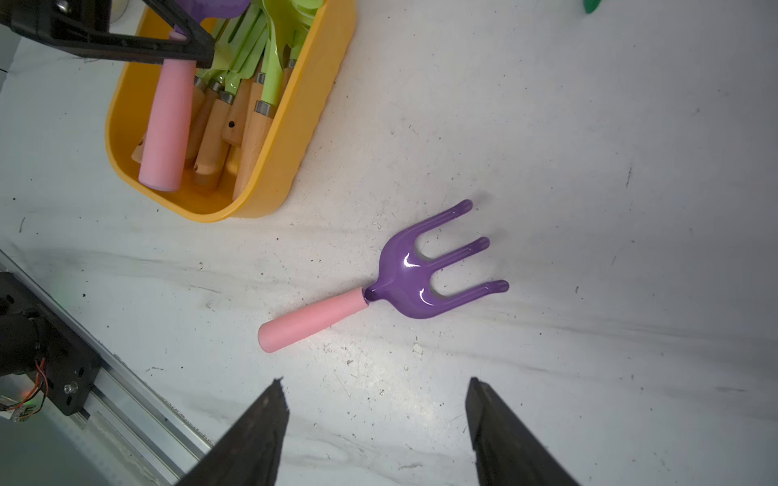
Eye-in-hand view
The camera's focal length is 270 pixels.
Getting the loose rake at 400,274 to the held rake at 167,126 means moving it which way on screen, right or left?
left

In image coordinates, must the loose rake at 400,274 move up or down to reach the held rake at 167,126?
up

